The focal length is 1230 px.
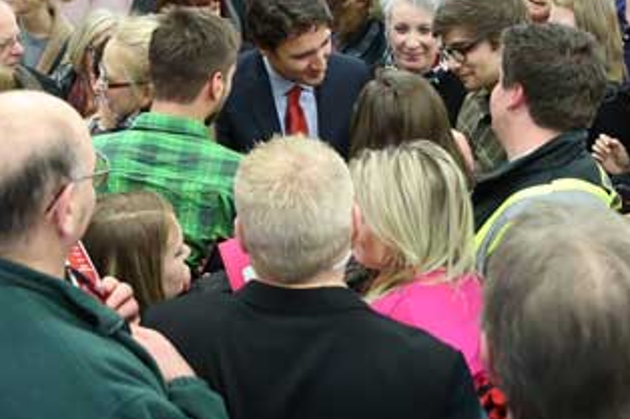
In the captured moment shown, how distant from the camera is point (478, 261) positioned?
2.97 m

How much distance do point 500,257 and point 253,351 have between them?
2.10 feet

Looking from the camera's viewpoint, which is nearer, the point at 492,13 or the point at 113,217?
the point at 113,217

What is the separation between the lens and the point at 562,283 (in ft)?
5.01

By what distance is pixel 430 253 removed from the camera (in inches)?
101

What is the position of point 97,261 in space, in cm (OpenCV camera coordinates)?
(-48, 12, 275)

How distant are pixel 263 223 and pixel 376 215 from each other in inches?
19.0

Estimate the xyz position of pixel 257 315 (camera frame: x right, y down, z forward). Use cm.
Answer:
(-10, 19, 215)

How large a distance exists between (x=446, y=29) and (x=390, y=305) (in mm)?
2081

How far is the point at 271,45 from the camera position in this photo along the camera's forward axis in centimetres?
435

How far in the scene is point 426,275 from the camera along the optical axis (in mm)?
2564

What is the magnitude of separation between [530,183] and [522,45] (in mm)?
404

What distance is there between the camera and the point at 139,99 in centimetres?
409

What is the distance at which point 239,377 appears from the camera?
2122 mm

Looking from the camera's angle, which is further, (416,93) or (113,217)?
(416,93)

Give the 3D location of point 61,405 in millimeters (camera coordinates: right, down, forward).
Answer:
(-373, 289, 1816)

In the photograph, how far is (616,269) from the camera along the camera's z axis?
1547 mm

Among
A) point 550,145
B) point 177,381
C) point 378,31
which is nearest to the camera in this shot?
point 177,381

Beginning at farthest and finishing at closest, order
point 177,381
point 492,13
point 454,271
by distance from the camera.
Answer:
point 492,13
point 454,271
point 177,381

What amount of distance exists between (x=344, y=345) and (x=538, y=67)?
4.91ft

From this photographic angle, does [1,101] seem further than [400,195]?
No

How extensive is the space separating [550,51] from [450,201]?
36.8 inches

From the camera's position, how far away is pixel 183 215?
10.9 feet
